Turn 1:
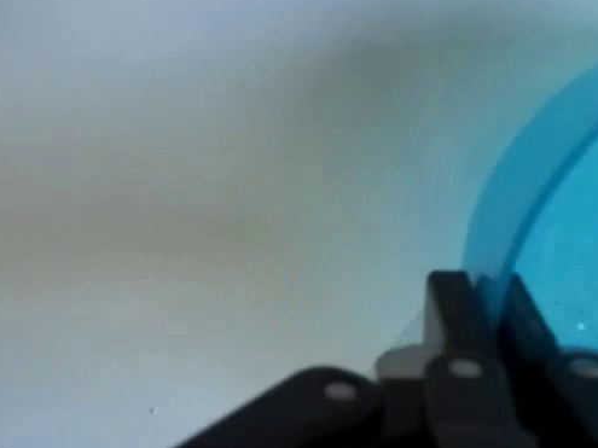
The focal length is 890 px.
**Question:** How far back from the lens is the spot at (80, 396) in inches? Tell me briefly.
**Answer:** Around 9.4 inches.

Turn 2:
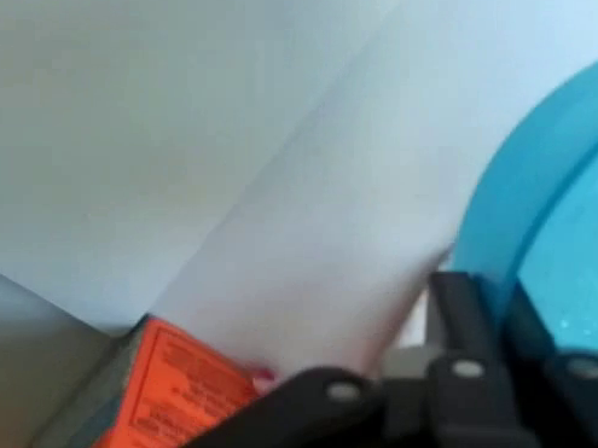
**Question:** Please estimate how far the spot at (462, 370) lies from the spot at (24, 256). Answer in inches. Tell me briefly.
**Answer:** 8.7 inches or so.

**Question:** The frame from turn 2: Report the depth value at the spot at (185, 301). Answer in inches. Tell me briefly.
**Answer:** About 12.7 inches from the camera.

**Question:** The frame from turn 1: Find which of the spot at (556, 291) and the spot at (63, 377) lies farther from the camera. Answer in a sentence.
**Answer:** The spot at (63, 377) is the more distant one.

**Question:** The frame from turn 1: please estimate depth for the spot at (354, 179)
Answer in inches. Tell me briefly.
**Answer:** 8.2 inches.

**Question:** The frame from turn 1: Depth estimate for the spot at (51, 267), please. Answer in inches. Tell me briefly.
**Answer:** Approximately 8.8 inches.

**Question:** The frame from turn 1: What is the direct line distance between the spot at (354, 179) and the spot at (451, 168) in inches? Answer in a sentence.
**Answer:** My estimate is 0.9 inches.

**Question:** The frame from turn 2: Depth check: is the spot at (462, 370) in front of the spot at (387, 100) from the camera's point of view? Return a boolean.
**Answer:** True

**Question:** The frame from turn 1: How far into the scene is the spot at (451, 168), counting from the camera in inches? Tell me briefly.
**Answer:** Roughly 8.0 inches.

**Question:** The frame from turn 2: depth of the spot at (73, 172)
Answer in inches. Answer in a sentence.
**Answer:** The camera is 11.6 inches from the spot at (73, 172).

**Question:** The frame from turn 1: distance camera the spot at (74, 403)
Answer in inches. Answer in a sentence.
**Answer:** Its depth is about 9.4 inches.

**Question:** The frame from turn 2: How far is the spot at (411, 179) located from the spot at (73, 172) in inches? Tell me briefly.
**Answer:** Around 4.4 inches, point to point.

